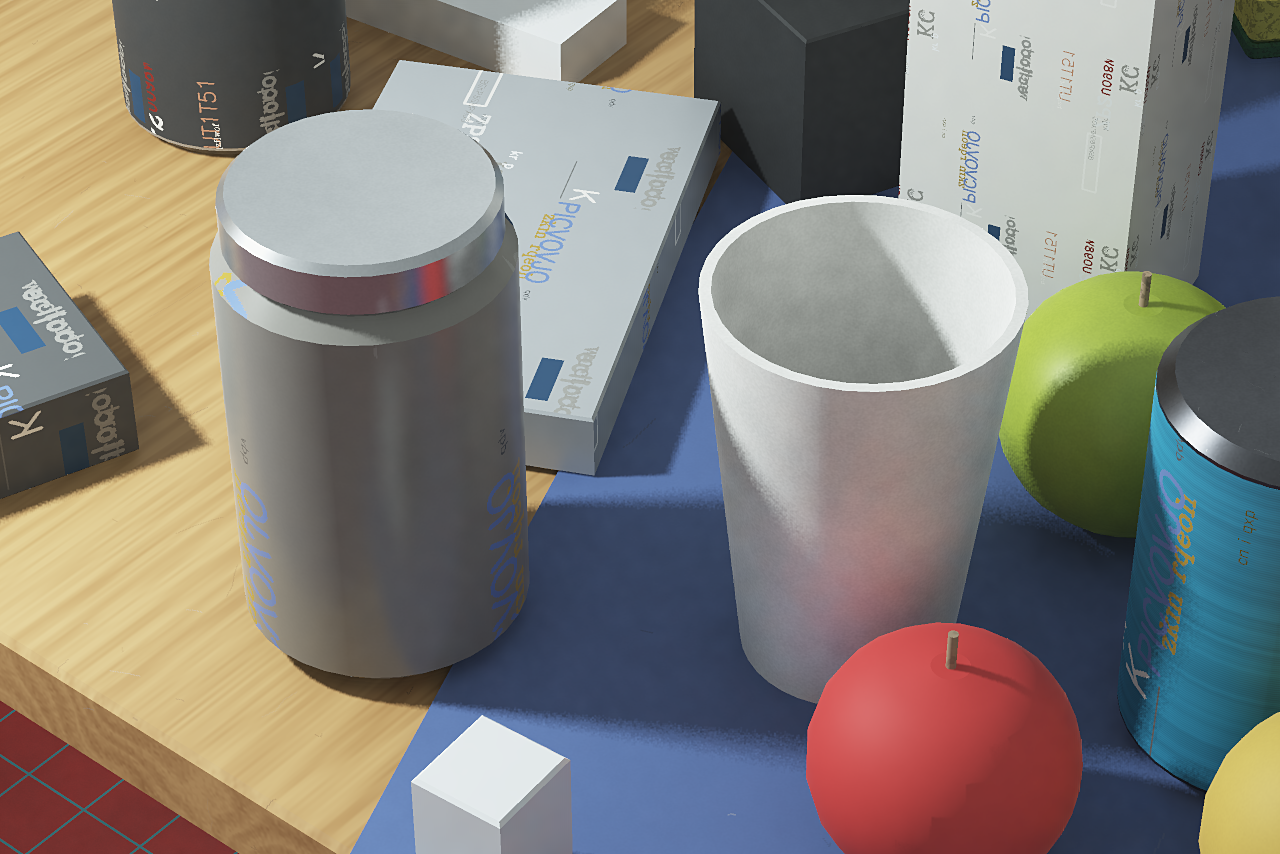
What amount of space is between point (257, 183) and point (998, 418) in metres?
0.189

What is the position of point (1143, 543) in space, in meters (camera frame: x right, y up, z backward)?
(0.123, -0.028, -0.780)

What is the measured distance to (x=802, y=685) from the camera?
2.705 feet

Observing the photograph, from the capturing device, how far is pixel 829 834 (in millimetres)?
765

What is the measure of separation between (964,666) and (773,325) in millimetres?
114

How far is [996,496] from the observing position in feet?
2.924

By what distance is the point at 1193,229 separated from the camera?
0.946 meters

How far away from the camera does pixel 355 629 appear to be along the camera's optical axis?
81.6 centimetres

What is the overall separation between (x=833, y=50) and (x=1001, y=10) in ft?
0.358

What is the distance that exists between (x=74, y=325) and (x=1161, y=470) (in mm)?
324

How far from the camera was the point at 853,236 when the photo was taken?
2.658 feet

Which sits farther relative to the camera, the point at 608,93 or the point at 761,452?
the point at 608,93

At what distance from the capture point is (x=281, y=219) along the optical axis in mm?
764

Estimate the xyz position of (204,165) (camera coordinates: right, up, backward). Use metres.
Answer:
(-0.139, 0.084, -1.022)

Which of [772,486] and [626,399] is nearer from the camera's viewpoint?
[772,486]

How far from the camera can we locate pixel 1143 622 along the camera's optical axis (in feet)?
2.587

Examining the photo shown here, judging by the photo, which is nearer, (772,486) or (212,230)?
(772,486)
